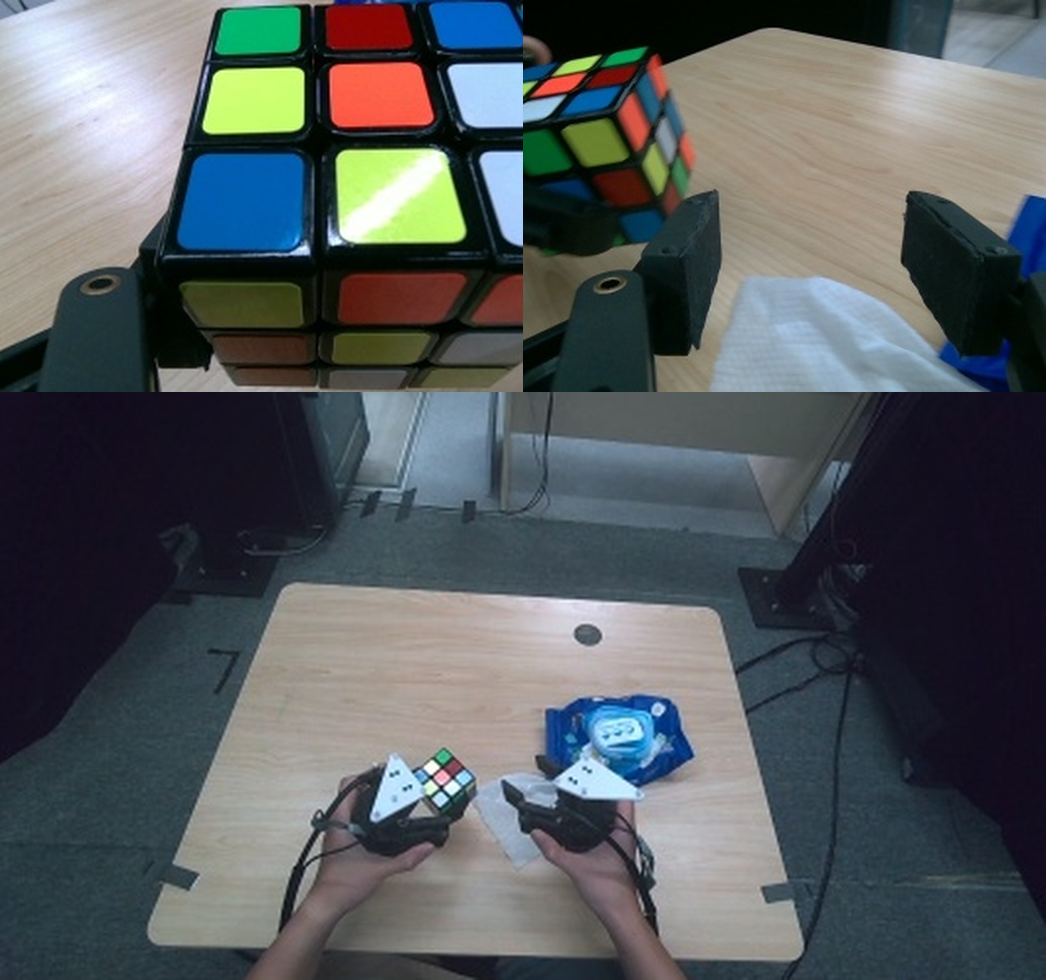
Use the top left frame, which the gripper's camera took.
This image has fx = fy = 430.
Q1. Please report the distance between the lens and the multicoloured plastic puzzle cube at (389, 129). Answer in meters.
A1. 0.066m

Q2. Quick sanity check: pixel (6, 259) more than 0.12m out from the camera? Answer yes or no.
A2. yes

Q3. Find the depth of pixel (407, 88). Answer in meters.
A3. 0.069m

